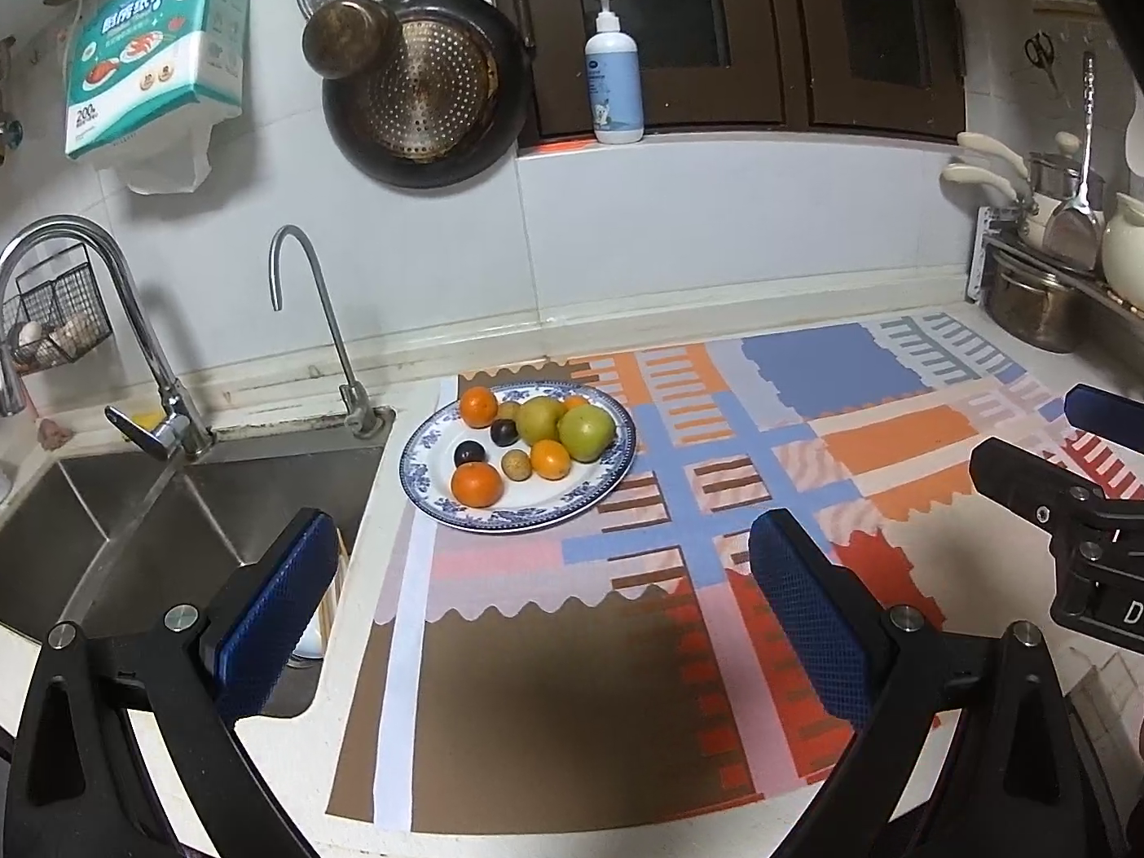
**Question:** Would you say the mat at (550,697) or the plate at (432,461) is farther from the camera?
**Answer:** the plate

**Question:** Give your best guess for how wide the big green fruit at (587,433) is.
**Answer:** 0.047 m

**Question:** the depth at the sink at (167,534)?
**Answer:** 0.427 m

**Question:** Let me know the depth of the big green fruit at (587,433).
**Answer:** 0.418 m

